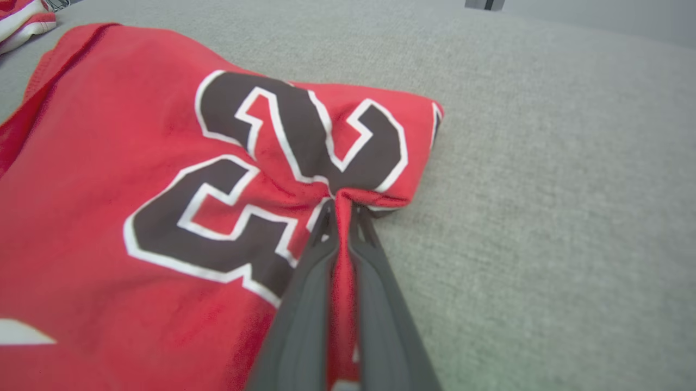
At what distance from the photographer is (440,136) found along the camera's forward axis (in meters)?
0.13

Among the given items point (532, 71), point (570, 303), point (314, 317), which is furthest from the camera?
point (532, 71)

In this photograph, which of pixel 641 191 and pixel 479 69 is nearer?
pixel 641 191

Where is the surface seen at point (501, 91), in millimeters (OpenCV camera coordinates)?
(87, -56, 145)

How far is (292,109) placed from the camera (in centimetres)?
9.2

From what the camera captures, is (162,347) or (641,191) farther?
(641,191)

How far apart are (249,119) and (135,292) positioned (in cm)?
6.6

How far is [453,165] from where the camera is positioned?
11.9cm

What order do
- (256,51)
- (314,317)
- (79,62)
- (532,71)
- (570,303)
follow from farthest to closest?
(256,51) > (532,71) > (79,62) > (570,303) > (314,317)

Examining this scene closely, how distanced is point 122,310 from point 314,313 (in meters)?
0.06

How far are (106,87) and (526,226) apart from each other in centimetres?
18.7

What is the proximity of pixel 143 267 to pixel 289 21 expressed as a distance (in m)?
0.22

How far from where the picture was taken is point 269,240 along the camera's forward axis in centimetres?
8.8

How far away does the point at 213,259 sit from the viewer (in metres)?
0.08

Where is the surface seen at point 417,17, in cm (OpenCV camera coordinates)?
(5.8, -14.2, 21.1)

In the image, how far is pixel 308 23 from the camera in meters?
0.22

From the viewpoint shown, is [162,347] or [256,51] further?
[256,51]

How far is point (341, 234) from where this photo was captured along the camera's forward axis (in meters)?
0.08

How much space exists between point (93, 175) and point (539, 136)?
0.642 feet

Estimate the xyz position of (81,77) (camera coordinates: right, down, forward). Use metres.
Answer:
(-0.126, -0.055, 0.120)

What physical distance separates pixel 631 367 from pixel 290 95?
0.14 metres

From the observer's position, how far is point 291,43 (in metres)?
0.19

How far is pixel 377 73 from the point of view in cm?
16.3
